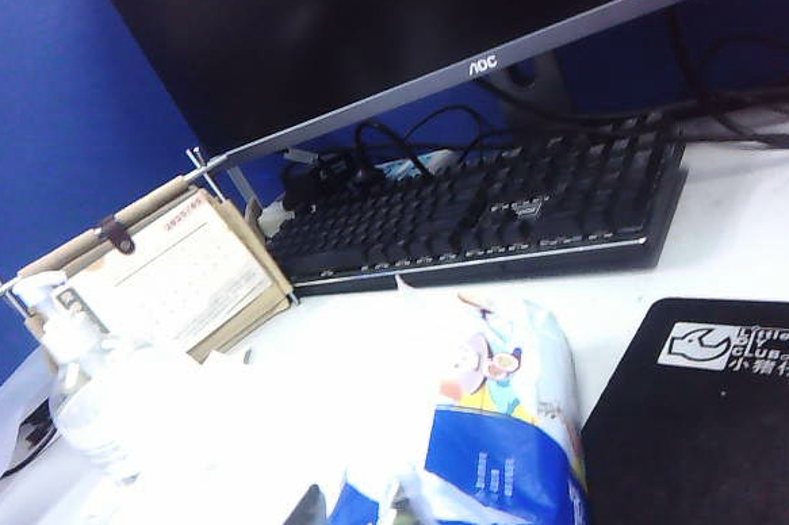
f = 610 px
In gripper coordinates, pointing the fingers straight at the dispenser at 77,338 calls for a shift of 8.7 inches to the left and 7.2 inches down.
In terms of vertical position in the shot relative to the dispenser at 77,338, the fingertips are further down.
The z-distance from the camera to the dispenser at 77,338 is 16.3 inches.
